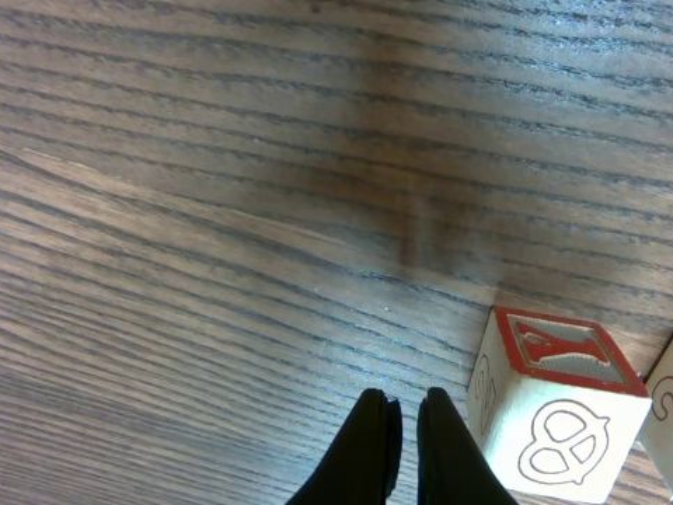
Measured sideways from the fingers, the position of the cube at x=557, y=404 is 3.5 centimetres to the right.
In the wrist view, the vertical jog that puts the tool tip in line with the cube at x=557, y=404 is 0.4 centimetres up.
